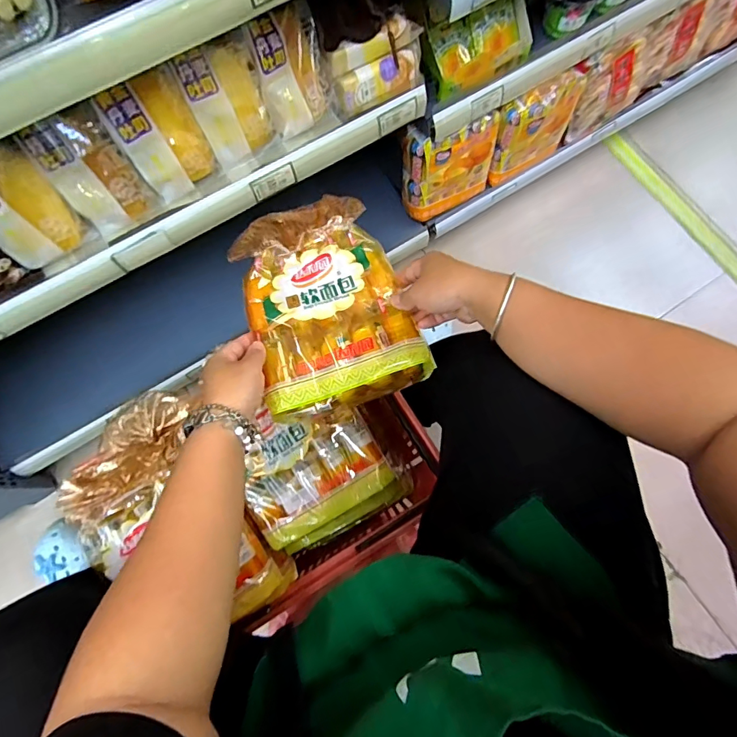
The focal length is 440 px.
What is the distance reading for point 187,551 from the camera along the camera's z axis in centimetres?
32.0

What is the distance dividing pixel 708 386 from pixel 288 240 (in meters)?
0.438

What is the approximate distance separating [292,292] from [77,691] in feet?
1.247

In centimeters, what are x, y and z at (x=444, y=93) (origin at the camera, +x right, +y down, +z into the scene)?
(11.8, -42.7, 68.8)

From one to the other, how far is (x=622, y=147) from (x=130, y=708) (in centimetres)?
133.1

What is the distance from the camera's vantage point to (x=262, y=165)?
59.6cm

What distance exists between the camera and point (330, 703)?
1.117ft

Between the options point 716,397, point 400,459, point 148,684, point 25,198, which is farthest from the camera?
point 400,459

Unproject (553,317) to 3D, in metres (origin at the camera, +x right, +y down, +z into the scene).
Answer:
(0.150, -0.041, 0.360)

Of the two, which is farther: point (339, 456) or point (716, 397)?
point (339, 456)

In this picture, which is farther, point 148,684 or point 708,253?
point 708,253

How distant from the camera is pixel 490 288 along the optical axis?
15.44 inches

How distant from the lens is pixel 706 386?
30.7cm

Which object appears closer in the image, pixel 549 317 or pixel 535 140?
pixel 549 317

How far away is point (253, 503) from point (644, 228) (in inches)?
44.75

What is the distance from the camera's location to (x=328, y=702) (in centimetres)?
34.1

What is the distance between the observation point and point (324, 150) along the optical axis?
0.616m

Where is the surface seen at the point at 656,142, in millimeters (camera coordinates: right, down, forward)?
(859, -673, 1326)

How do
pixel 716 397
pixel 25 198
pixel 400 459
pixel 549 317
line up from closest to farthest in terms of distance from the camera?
pixel 716 397, pixel 549 317, pixel 25 198, pixel 400 459

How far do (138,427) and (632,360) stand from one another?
23.55 inches

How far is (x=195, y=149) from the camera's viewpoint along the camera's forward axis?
523mm

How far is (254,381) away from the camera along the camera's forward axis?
1.412 feet

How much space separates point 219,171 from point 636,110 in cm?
98.5
